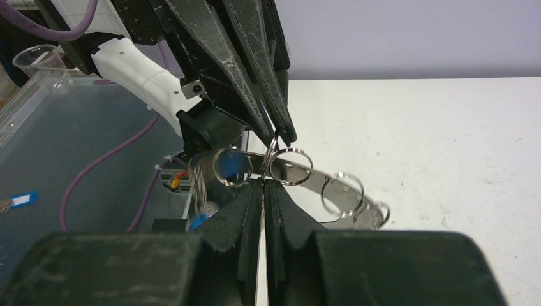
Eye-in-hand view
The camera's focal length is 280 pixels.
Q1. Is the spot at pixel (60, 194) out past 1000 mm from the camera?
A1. no

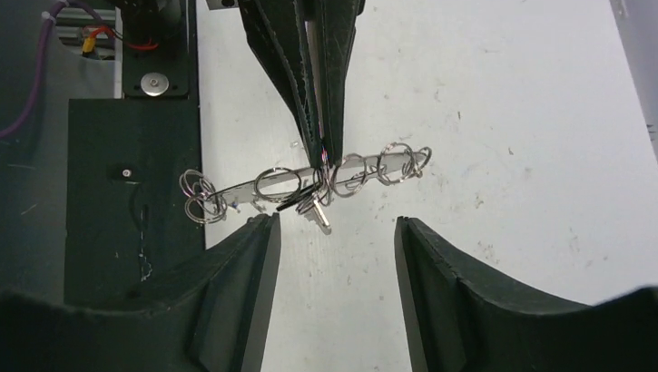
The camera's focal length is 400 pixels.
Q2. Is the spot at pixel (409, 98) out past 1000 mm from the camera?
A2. no

